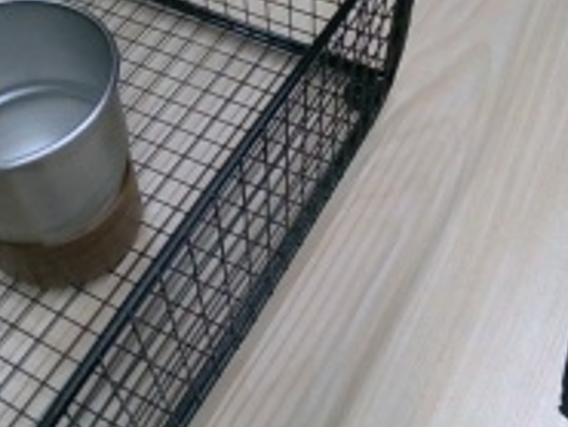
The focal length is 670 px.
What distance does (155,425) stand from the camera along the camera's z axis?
0.24 m

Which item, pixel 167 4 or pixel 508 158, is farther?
pixel 167 4

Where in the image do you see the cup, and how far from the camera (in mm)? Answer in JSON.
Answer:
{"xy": [16, 130], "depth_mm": 266}

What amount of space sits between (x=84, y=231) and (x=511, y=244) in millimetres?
177

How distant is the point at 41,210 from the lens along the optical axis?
212mm

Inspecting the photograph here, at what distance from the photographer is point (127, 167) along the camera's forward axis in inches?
9.57

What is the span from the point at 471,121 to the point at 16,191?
21.8cm

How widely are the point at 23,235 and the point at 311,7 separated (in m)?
0.22

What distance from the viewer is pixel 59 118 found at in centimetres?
26.9

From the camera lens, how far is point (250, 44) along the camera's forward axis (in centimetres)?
35.2

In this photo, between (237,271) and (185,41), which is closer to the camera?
(237,271)

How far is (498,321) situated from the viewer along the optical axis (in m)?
0.27

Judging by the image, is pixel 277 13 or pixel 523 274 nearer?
pixel 523 274

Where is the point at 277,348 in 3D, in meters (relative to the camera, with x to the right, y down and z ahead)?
(-0.003, 0.053, 0.261)

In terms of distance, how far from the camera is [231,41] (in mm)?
354

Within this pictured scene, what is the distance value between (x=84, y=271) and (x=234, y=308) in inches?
2.44

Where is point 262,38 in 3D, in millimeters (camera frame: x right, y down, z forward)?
(-12, -90, 347)

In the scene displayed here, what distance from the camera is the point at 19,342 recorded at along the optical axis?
0.26 m
